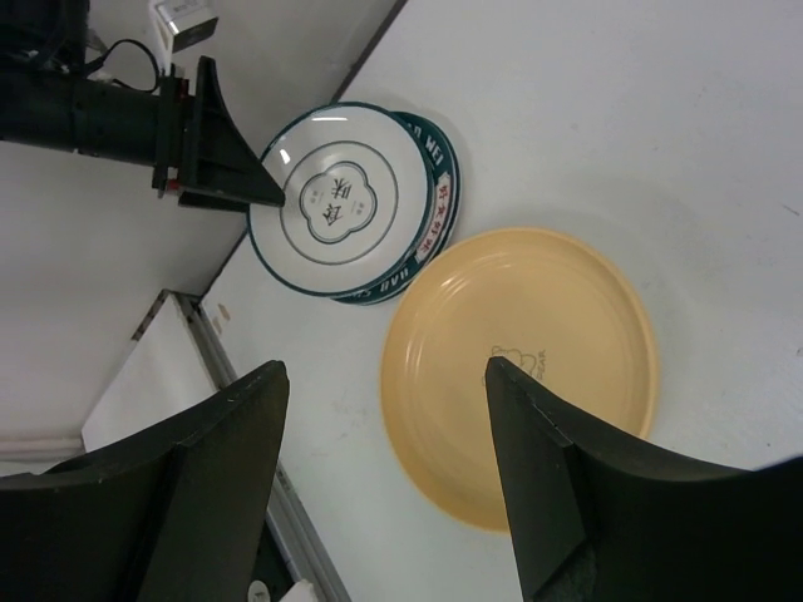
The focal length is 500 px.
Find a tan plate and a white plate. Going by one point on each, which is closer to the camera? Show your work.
Tan plate: at (533, 297), depth: about 35.6 cm
White plate: at (346, 162), depth: about 48.1 cm
Comparison: 35.6 < 48.1
Closer: tan plate
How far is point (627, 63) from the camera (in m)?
0.35
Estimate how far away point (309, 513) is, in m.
0.45
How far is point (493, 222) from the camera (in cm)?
39.3
